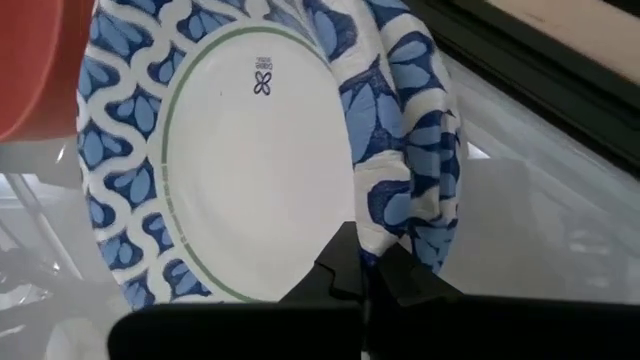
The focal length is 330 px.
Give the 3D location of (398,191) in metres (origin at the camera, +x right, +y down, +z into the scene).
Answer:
(0.018, 0.002, 0.077)

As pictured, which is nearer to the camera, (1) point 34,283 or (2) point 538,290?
(2) point 538,290

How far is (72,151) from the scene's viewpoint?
1.013 feet

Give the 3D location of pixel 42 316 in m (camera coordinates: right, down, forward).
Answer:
(-0.296, 0.140, 0.338)

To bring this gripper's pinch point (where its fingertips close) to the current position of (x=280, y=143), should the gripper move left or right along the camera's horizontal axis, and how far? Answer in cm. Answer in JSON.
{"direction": "left", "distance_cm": 3.1}

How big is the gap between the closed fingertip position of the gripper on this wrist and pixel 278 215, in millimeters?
61

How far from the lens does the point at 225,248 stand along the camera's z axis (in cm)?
17.4

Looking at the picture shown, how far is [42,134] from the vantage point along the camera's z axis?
0.667 ft

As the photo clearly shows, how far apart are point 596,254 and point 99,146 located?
233 millimetres

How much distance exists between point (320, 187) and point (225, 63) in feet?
0.258

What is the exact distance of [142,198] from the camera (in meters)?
0.176

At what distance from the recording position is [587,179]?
0.423 ft

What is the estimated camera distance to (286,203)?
6.20 inches

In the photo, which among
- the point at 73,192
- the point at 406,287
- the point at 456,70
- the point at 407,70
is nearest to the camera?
the point at 406,287

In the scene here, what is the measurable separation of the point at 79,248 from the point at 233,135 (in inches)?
9.72

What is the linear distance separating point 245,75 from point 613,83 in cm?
14.9

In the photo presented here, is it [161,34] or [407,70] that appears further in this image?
[161,34]

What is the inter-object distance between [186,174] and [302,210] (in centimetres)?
7.5

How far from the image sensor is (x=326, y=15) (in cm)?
8.2

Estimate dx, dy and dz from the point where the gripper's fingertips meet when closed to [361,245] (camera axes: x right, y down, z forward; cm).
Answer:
(-0.1, -0.3, -2.6)

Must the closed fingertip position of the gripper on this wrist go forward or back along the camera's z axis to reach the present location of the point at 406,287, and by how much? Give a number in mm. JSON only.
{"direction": "back", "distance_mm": 46}

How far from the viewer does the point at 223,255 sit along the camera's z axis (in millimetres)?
173

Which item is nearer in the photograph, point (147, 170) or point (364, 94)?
point (364, 94)

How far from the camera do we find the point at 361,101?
78 mm

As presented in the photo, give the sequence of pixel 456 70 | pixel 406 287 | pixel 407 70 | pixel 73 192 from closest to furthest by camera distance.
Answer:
pixel 406 287, pixel 407 70, pixel 456 70, pixel 73 192

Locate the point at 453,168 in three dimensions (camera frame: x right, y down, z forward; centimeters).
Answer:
(4.3, -0.5, 10.7)

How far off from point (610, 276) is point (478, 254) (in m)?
0.048
